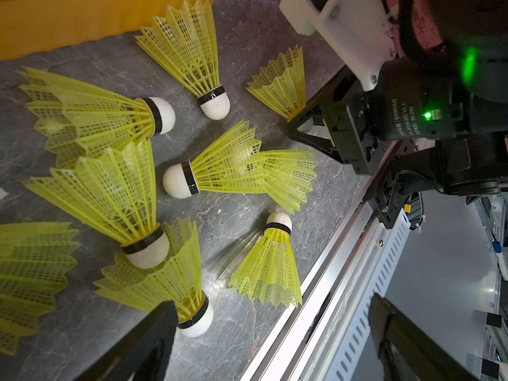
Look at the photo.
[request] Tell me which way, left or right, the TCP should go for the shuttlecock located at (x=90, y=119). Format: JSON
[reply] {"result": "left"}
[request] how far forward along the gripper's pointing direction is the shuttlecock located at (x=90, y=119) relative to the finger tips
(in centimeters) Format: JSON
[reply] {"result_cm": 5.8}
